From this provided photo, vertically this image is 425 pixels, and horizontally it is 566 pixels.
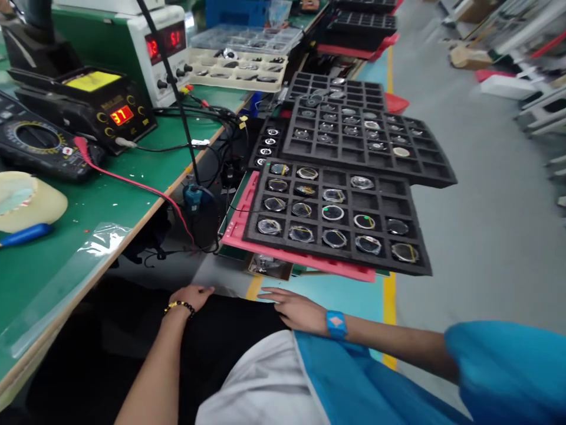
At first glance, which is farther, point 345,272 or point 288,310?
point 345,272

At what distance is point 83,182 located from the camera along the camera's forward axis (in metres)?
0.183

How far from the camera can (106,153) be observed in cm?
20.7

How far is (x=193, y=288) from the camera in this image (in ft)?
1.393

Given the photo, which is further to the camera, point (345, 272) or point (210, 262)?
point (210, 262)

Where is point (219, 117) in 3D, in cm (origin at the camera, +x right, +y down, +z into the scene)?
(-11.7, -24.3, 33.7)

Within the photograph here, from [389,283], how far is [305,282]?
477 mm

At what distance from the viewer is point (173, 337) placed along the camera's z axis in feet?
0.951

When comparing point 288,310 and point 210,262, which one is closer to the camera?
point 288,310

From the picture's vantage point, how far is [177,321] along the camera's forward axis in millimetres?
315

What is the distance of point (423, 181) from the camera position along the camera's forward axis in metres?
0.654

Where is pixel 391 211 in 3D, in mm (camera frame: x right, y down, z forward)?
(235, -3, 570)

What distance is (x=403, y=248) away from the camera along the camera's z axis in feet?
1.709

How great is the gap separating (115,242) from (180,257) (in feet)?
2.403

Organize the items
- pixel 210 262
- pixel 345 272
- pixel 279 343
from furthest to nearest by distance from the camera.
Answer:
pixel 210 262
pixel 345 272
pixel 279 343

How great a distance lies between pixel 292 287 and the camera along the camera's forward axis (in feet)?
3.311

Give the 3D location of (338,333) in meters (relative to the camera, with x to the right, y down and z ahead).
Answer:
(0.086, 0.278, 0.378)

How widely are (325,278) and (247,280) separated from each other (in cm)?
38.7

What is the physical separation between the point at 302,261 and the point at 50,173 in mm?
519

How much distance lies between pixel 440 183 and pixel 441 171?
0.209 feet

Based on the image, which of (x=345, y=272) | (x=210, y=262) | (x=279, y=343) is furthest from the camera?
(x=210, y=262)

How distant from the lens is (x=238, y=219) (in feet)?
1.582

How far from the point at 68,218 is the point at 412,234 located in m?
0.653
